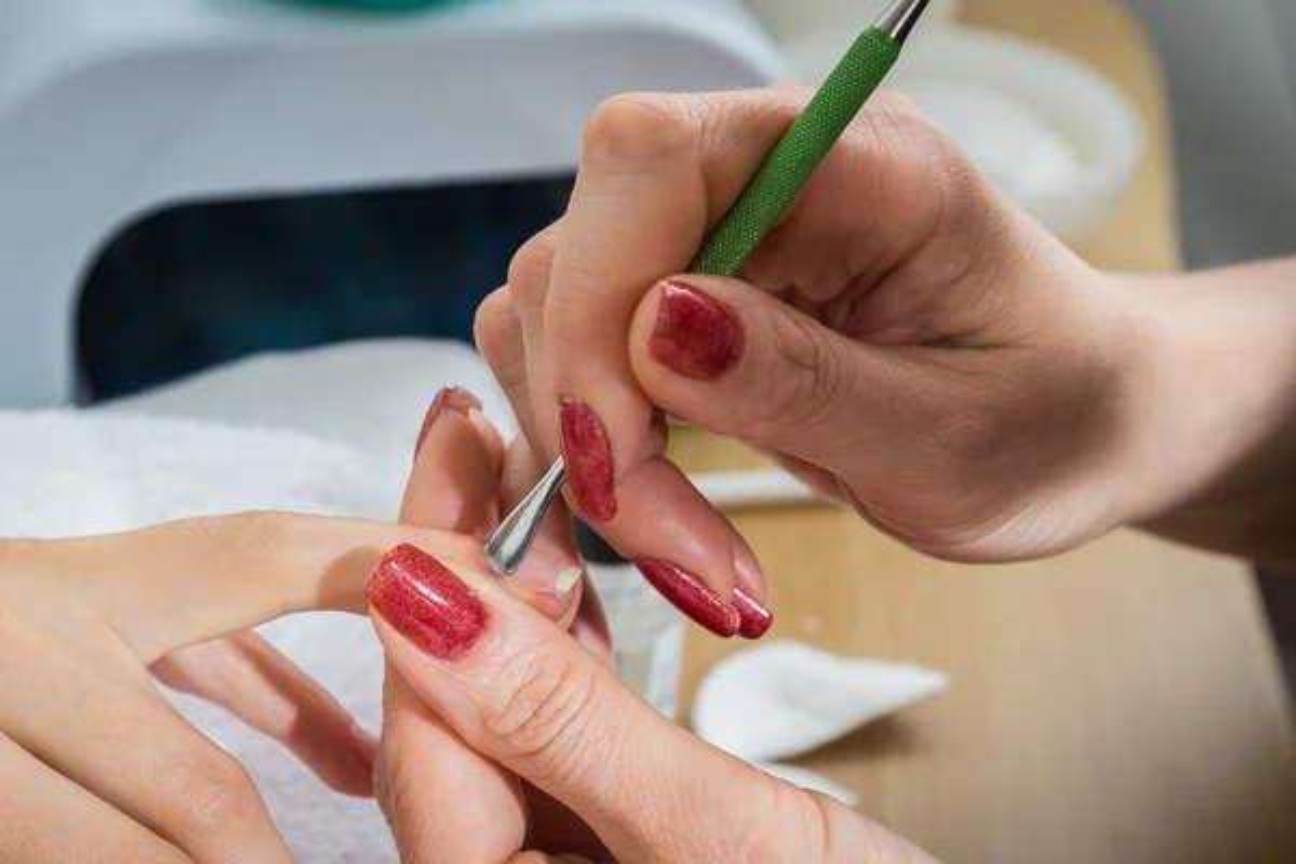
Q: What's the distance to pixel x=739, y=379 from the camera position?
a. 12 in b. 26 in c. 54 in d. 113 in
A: a.
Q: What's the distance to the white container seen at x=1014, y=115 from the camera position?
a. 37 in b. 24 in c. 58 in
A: b.
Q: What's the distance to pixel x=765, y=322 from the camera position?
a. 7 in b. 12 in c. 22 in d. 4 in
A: b.
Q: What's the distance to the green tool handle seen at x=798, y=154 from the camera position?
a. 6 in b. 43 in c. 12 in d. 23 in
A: c.
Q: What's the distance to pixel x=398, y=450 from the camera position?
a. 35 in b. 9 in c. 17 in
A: c.
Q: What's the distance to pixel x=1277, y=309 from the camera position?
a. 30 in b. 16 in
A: b.
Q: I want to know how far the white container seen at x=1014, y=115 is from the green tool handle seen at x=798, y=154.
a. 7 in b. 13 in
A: b.
